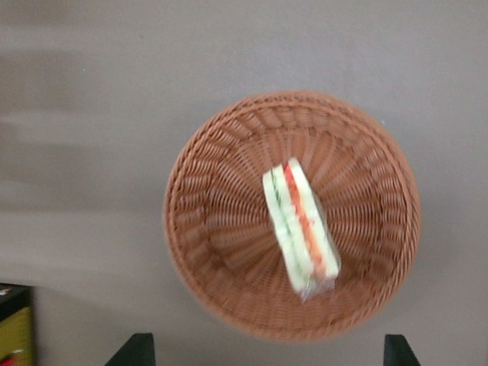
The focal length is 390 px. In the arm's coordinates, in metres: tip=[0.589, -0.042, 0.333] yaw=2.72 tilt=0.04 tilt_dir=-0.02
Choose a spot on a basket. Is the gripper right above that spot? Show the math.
Basket: at (223, 247)
Going straight down, the gripper lands at: (296, 223)
Gap right in the picture ≈ -0.097 m
Gap up in the picture ≈ -0.048 m
Picture right, in the arm's axes = (cos(yaw), sin(yaw)) = (cos(2.72), sin(2.72)) = (-0.912, 0.409)
Picture up, in the arm's axes = (-sin(yaw), cos(yaw)) = (-0.409, -0.912)
Move = gap right × picture right + gap up × picture up = -0.097 × (-0.912, 0.409) + (-0.048) × (-0.409, -0.912) = (0.108, 0.004) m
Target = tip + move = (0.589, -0.042) + (0.108, 0.004) = (0.697, -0.038) m
Length of the move = √(0.108² + 0.004²) = 0.108 m
Lined up (within 0.02 m)? 0.108 ≥ 0.02, so no
